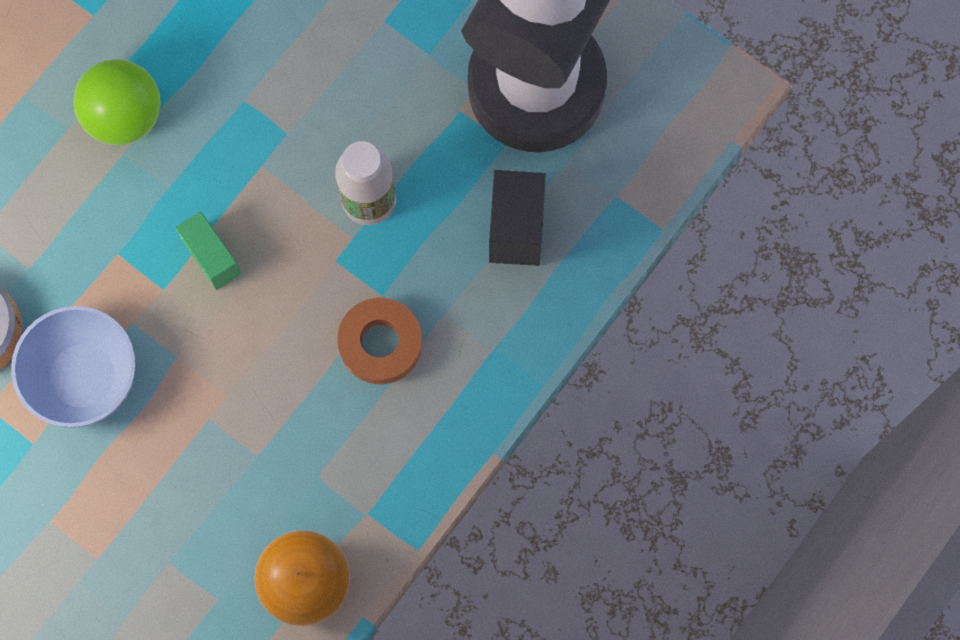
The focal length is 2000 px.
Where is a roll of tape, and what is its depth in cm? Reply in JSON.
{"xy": [368, 319], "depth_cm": 163.2}
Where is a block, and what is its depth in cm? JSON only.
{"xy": [517, 217], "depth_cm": 160.4}
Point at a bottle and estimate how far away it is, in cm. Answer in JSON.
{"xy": [365, 183], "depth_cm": 158.5}
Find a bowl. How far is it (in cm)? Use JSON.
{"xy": [73, 367], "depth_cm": 163.9}
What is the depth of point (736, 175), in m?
2.673
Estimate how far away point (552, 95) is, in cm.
162.3
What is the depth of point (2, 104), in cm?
169.7
